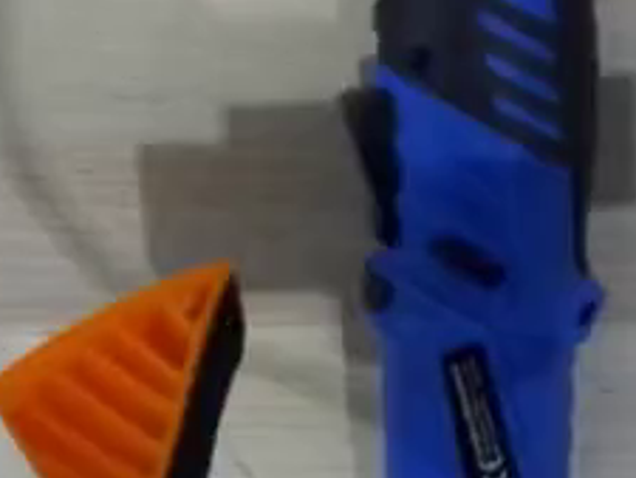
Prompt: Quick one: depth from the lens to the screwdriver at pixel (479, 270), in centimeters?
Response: Roughly 21.8 centimeters.

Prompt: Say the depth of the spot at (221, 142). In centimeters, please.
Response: Roughly 25.0 centimeters.

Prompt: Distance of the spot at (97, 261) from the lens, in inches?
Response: Roughly 10.3 inches.

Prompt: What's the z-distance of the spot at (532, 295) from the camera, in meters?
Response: Roughly 0.220 meters.

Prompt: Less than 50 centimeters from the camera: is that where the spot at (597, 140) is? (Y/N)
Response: Y.

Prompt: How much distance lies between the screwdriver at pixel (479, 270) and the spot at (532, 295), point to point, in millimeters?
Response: Roughly 14 millimeters.

